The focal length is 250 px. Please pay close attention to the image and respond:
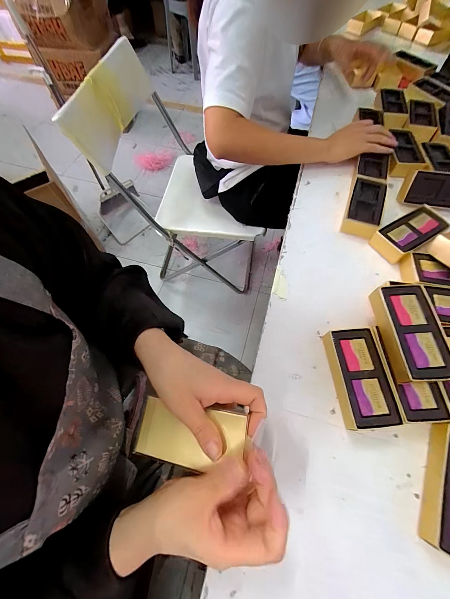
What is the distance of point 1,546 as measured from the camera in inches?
7.33

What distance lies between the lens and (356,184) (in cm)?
46.4

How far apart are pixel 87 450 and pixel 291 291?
12.50 inches

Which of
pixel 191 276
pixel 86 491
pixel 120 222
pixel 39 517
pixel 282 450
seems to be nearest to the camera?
pixel 39 517

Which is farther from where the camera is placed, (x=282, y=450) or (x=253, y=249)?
(x=253, y=249)

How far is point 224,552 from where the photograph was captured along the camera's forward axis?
195mm

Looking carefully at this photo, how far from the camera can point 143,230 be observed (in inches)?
56.95

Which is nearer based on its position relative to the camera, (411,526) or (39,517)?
(39,517)

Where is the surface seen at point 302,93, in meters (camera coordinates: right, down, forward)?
(0.418, -1.102, 1.293)

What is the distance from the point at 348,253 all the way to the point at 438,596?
393mm

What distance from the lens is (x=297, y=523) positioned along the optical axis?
0.890 ft

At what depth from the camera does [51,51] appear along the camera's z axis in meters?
1.584

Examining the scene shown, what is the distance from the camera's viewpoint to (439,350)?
288mm

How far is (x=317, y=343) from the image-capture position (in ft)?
1.158

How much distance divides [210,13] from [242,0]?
0.313 feet

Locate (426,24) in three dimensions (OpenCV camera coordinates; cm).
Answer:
(63.6, -87.0, 75.4)

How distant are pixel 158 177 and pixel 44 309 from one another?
64.60 inches

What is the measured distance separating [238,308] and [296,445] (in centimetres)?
93.9

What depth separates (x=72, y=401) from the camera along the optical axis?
247 millimetres

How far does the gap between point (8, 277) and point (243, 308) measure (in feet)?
3.480

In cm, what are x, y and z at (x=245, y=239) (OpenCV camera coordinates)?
(6.9, -20.6, 83.6)

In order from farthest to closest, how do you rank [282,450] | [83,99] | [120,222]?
[120,222] → [83,99] → [282,450]

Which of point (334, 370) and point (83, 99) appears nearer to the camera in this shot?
point (334, 370)
